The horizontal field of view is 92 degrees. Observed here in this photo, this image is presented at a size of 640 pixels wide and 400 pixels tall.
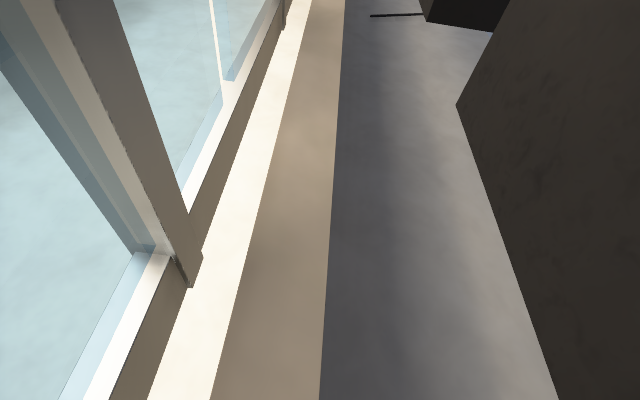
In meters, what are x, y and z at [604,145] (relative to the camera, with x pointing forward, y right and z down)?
(0.424, 0.388, -0.074)

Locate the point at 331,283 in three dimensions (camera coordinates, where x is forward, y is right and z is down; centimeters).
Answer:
(152.9, 5.7, 41.1)

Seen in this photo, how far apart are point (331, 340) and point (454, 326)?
1.950 feet

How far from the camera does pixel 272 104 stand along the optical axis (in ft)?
7.865

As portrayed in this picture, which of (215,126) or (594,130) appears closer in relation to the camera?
(594,130)

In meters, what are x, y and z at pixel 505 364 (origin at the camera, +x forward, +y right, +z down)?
(1.385, 0.827, 0.734)

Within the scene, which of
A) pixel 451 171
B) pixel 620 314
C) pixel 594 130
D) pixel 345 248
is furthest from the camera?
pixel 451 171

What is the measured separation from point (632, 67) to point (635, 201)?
0.176 m

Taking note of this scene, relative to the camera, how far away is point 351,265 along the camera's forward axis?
1604mm

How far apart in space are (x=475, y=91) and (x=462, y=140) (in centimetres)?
175.4

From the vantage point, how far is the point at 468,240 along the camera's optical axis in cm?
179.6

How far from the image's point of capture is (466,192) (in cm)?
204.2

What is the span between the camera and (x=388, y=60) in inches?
121.44

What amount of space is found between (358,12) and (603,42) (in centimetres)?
391.9

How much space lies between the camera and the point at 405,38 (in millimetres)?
3465

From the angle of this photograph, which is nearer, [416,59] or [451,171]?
[451,171]

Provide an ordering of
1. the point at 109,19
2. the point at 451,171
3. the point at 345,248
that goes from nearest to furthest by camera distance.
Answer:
the point at 109,19 → the point at 345,248 → the point at 451,171

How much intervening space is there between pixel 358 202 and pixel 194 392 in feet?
4.023

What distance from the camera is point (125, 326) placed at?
435mm

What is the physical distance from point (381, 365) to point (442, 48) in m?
3.343

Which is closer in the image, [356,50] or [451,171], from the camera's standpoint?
[451,171]

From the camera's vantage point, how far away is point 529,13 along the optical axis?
2.041ft

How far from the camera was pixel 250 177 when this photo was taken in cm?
190.1
